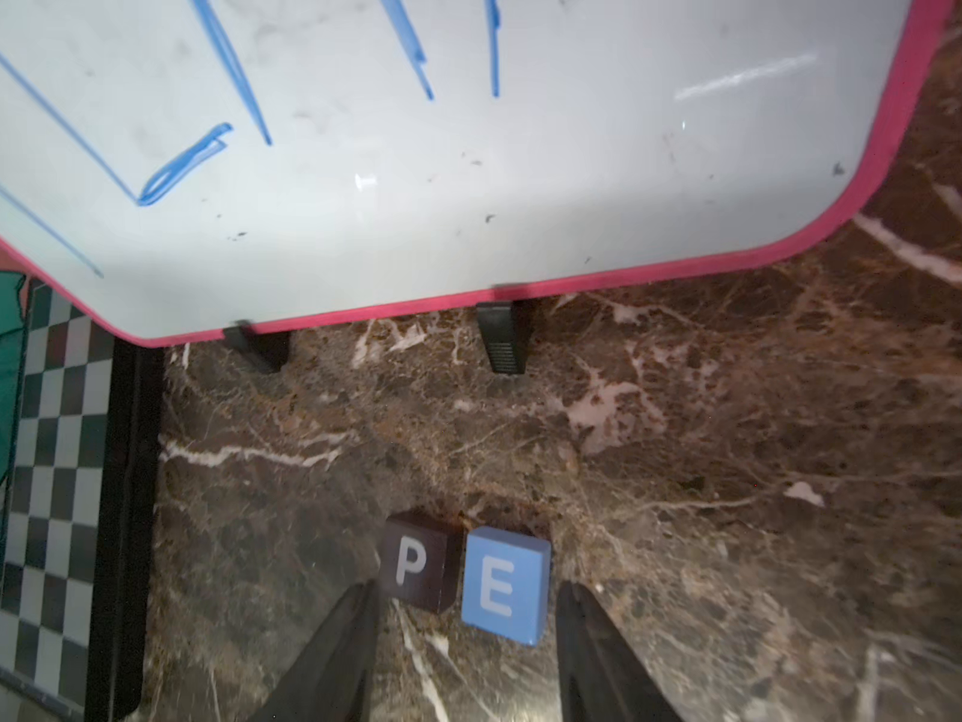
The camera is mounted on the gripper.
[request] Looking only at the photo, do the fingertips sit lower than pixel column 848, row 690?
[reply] No.
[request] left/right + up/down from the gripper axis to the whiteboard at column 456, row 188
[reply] It's 0.003 m to the left and 0.079 m up.
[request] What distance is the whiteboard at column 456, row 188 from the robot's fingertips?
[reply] Estimated at 0.107 m.
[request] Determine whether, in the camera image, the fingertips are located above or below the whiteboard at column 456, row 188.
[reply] In the camera image, the fingertips are below the whiteboard at column 456, row 188.
